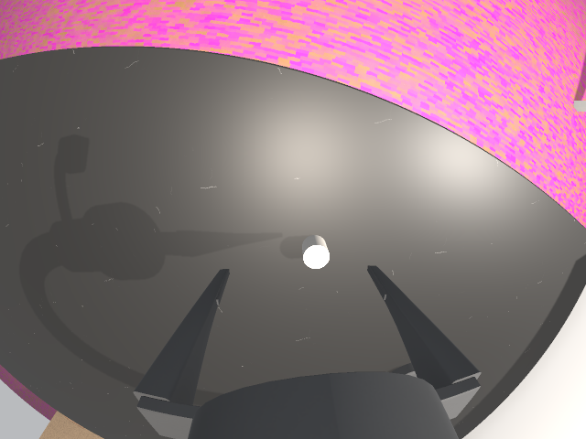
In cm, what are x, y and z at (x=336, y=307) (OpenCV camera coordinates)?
(4.9, 9.9, 27.5)

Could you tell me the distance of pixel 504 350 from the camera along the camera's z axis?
0.326 m

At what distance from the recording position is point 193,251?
0.829 feet

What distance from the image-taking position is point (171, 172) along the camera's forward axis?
0.747 ft

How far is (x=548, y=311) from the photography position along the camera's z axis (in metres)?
0.306

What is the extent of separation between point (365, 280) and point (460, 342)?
21.9 cm

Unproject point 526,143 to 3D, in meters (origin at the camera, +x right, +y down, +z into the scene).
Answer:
(1.050, -0.340, 0.782)

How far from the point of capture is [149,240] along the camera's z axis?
0.816ft

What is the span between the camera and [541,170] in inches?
32.16

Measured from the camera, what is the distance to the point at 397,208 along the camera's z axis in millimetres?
242

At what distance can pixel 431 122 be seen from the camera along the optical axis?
216mm

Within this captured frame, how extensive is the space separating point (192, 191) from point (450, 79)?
965 mm

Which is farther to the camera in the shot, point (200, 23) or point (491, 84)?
point (491, 84)

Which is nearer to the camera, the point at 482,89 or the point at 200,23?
the point at 200,23

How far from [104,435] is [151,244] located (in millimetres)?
825

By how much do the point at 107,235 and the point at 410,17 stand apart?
1.061m

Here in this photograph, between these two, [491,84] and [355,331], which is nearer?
[355,331]
